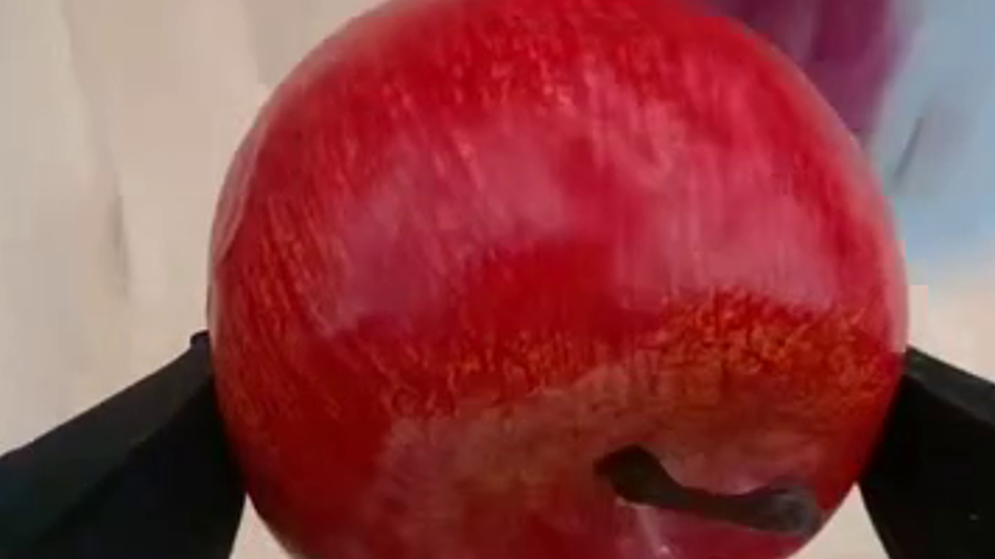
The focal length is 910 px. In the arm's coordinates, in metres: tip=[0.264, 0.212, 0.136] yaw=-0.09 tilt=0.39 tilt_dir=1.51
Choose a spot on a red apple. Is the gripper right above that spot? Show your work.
Red apple: at (557, 294)
Going straight down, the gripper lands at: (562, 365)
Error right in the picture ≈ -0.003 m
Error up in the picture ≈ 0.011 m
Picture right, in the arm's axes = (cos(yaw), sin(yaw)) = (cos(-0.09), sin(-0.09)) = (0.996, -0.090)
Picture up, in the arm's axes = (-sin(yaw), cos(yaw)) = (0.090, 0.996)
Move = error right × picture right + error up × picture up = -0.003 × (0.996, -0.090) + 0.011 × (0.090, 0.996) = (-0.002, 0.011) m
New position = tip + move = (0.264, 0.212) + (-0.002, 0.011) = (0.262, 0.223) m
Distance to move = √((-0.002)² + 0.011²) = 0.011 m
Lined up (within 0.02 m)? 0.011 < 0.02, so yes
